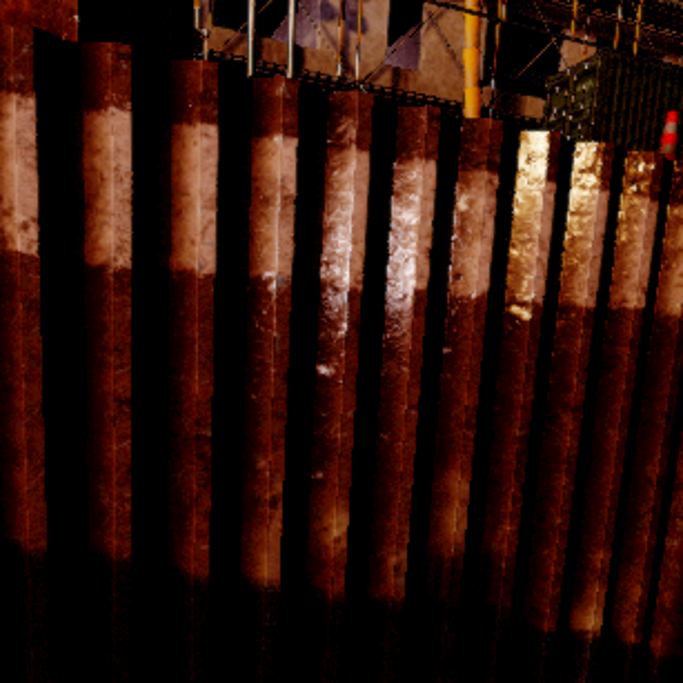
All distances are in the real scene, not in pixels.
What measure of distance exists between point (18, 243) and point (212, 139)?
130 cm

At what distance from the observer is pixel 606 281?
5.89 meters

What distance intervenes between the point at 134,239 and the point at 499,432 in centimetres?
302

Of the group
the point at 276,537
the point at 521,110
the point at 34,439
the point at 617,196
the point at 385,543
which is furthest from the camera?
the point at 521,110

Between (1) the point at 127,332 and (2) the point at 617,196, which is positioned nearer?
(1) the point at 127,332

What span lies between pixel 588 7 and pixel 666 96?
622 cm

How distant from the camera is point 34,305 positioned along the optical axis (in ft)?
14.6

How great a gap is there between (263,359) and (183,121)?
5.00ft

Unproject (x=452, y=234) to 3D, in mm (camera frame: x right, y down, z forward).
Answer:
(845, -742, 5425)

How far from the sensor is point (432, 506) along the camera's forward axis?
5.49 meters

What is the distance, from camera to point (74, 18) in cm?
525

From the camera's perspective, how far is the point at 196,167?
4.71 m

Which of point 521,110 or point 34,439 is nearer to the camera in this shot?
point 34,439

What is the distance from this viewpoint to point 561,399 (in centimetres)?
574

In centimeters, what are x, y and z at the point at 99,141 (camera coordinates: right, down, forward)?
(-140, -112, 458)

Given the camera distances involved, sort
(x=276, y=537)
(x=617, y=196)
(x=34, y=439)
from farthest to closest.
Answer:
(x=617, y=196), (x=276, y=537), (x=34, y=439)

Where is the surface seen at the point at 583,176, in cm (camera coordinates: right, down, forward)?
(191, -123, 569)

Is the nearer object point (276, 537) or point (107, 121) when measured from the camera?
point (107, 121)

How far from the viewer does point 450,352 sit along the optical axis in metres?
5.43

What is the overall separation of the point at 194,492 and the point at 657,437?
399cm

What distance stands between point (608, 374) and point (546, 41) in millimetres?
23310

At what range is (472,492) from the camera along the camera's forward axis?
551 cm

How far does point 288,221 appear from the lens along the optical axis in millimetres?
4888
